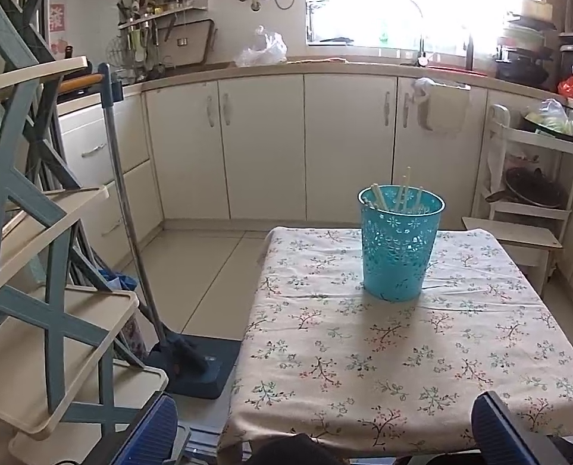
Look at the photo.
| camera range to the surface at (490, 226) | 119.9 centimeters |
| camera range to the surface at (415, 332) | 50.2 centimeters |
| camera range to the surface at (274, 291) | 61.2 centimeters |
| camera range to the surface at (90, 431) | 45.1 centimeters |
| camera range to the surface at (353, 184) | 158.0 centimeters |
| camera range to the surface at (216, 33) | 187.9 centimeters |
